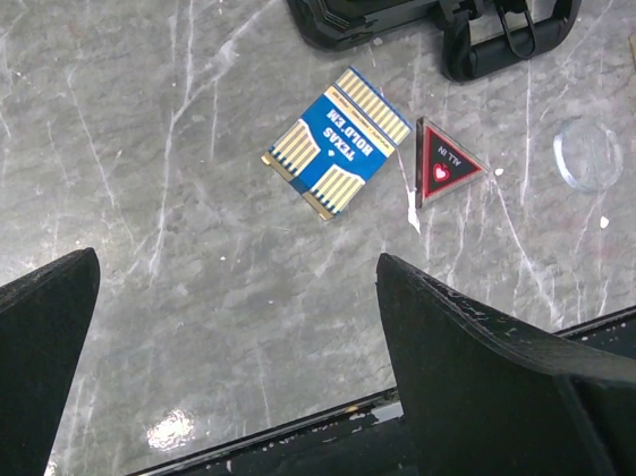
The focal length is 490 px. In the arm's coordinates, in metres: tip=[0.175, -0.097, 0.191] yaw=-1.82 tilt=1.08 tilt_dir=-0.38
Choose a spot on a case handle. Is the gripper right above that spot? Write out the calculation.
Case handle: at (471, 61)
Where the gripper would land: (179, 280)
Offset right in the image ≈ 0.214 m
Offset up in the image ≈ 0.171 m
Image right, in the arm's axes = (cos(yaw), sin(yaw)) = (cos(-1.82), sin(-1.82)) = (-0.247, -0.969)
Image up, in the arm's axes = (-sin(yaw), cos(yaw)) = (0.969, -0.247)
Move = offset right × image right + offset up × image up = 0.214 × (-0.247, -0.969) + 0.171 × (0.969, -0.247) = (0.113, -0.250) m
Goal = tip + move = (0.175, -0.097) + (0.113, -0.250) = (0.288, -0.347) m
Distance to move = √(0.113² + (-0.250)²) = 0.274 m
Lined up (within 0.02 m)? 0.274 ≥ 0.02, so no
